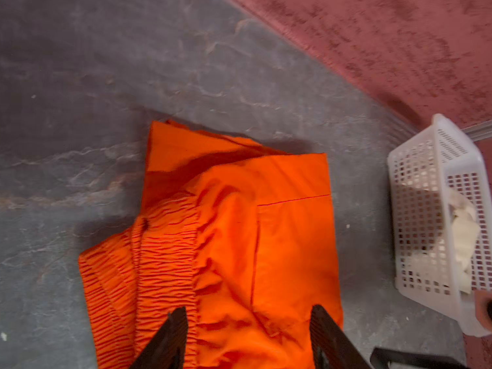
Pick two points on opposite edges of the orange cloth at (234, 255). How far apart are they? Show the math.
True span ~ 29.9 cm
Edge pixels: (80, 255), (336, 255)
Span in pixels = 336 - 80 = 256 px
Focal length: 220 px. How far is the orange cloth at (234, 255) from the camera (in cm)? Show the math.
Distance from the camera = focal length * true span / span in pixels = 220 * 29.9 / 256 = 25.7 cm
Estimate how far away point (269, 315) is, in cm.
25.8
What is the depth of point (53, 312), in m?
0.173
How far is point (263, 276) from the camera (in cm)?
25.6
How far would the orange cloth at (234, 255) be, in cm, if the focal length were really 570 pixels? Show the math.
Distance from the camera = focal length * true span / span in pixels = 570 * 29.9 / 256 = 66.6 cm
